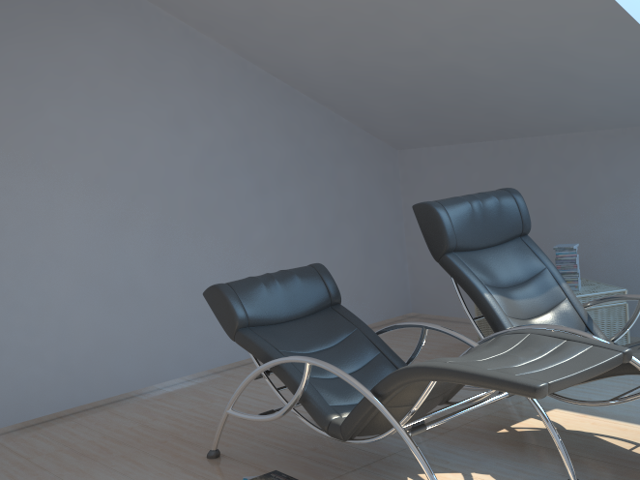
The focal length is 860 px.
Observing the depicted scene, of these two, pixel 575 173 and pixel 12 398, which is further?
pixel 575 173

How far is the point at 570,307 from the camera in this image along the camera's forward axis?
4646mm

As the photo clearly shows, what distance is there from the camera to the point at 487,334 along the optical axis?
5.94m

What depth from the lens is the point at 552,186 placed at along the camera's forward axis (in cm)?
649

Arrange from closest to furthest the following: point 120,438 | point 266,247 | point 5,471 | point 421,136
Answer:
point 5,471 < point 120,438 < point 266,247 < point 421,136

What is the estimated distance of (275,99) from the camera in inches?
266

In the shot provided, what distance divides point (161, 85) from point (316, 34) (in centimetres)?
117

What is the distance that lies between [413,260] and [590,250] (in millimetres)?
1769

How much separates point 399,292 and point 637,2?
359 centimetres

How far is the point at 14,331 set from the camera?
542 cm

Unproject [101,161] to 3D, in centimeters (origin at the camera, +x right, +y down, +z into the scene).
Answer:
(-149, -54, 580)

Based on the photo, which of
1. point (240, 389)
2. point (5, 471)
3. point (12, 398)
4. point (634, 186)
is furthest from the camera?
point (634, 186)

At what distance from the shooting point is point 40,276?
218 inches

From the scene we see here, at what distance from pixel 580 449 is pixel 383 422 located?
43.2 inches

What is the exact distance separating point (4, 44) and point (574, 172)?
403 centimetres

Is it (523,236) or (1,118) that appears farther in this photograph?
(1,118)

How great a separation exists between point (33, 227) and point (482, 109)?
3268 mm

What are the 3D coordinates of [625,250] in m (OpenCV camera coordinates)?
(2.13, 0.07, 6.11)

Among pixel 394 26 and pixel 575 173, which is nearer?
pixel 394 26

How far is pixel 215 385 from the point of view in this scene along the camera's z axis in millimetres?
6069

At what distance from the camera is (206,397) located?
578 centimetres

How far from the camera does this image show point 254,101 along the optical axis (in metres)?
6.63

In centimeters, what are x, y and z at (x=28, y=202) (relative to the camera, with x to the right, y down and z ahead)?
(-189, -24, 548)
